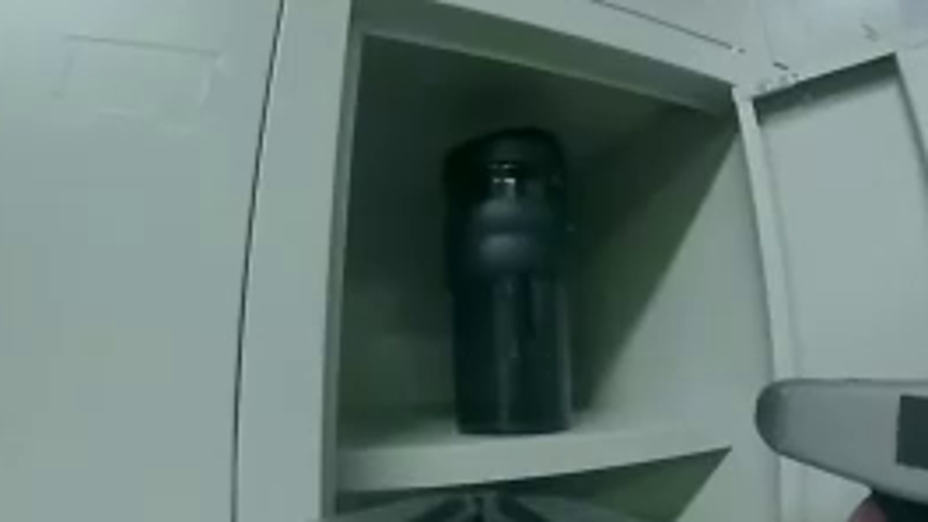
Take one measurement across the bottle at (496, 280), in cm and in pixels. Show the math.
Real size ≈ 7.3 cm
Edges: (450, 282), (565, 279)
Apparent size = √((565 - 450)² + (282 - 279)²) = 115 px
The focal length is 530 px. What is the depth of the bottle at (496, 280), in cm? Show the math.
Distance from the camera = focal length · real size / apparent size = 530 · 7.3 / 115 = 33.6 cm
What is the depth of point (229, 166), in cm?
19.7
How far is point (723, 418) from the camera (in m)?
0.334
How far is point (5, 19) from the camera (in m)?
0.172
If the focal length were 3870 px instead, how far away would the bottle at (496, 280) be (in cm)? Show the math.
Distance from the camera = focal length · real size / apparent size = 3870 · 7.3 / 115 = 245.7 cm
